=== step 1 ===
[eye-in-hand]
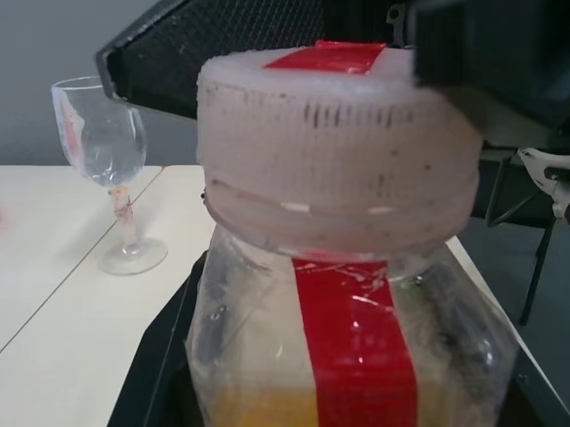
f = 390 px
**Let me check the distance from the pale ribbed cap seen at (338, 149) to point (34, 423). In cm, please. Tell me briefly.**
About 29.2cm.

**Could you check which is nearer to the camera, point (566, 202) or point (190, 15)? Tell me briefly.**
Point (190, 15), it seems.

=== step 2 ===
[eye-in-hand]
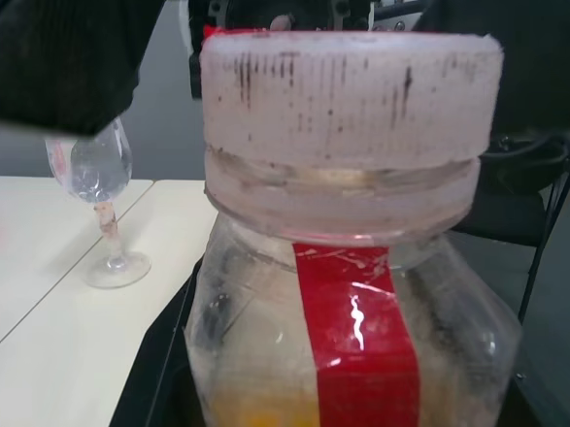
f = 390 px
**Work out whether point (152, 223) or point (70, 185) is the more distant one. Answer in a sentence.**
Point (152, 223) is further.

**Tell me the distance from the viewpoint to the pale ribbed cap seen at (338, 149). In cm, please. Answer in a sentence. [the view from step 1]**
It's roughly 6.0cm from the lens.

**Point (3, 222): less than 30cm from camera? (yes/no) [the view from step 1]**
no

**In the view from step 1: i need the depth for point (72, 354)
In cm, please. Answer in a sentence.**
Point (72, 354) sits about 29.5cm away.

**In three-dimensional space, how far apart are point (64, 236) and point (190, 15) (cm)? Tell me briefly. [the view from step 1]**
46.4cm or so.

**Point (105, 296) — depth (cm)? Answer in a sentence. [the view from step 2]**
The depth is 37.8cm.

